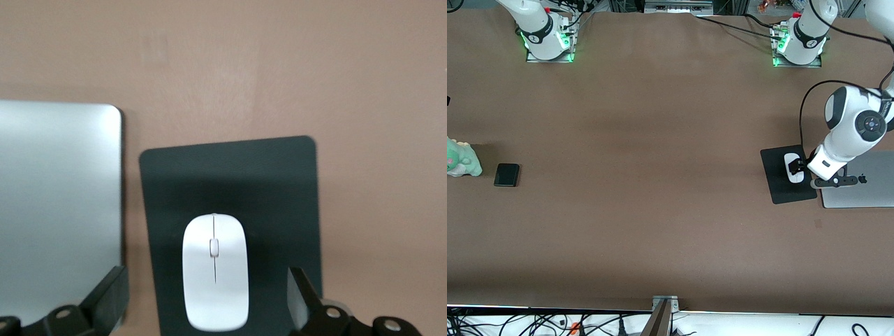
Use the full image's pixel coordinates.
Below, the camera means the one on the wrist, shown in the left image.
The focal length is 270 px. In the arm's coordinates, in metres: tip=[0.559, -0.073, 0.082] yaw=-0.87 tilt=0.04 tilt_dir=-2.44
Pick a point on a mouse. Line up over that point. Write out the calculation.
Mouse: pixel (215, 278)
Where the gripper would land: (213, 234)
Offset right in the picture ≈ 0.000 m
Offset up in the picture ≈ -0.038 m
Picture right, in the arm's axes = (cos(yaw), sin(yaw)) = (cos(-0.87), sin(-0.87)) = (0.645, -0.764)
Picture up, in the arm's axes = (-sin(yaw), cos(yaw)) = (0.764, 0.645)
Move = offset right × picture right + offset up × picture up = 0.000 × (0.645, -0.764) + (-0.038) × (0.764, 0.645) = (-0.029, -0.025) m
Target = tip + move = (0.559, -0.073) + (-0.029, -0.025) = (0.530, -0.098) m
Distance to move = √((-0.029)² + (-0.025)²) = 0.038 m
Already lined up (within 0.02 m)? 0.038 ≥ 0.02, so no
